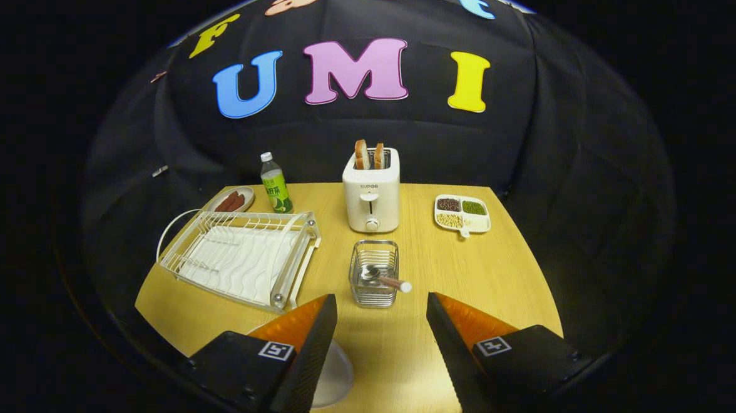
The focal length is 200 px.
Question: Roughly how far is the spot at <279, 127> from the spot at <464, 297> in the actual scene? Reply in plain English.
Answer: I get 78.2 centimeters.

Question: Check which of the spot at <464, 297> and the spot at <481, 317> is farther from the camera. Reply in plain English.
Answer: The spot at <464, 297> sits farther back.

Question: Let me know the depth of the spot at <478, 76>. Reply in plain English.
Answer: Its depth is about 49.5 centimeters.

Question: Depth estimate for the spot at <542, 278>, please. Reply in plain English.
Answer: Depth: 29.8 centimeters.

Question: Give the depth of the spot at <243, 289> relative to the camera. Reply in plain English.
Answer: Depth: 33.5 centimeters.

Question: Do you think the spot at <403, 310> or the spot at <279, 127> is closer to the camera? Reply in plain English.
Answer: The spot at <403, 310> is nearer the lens.

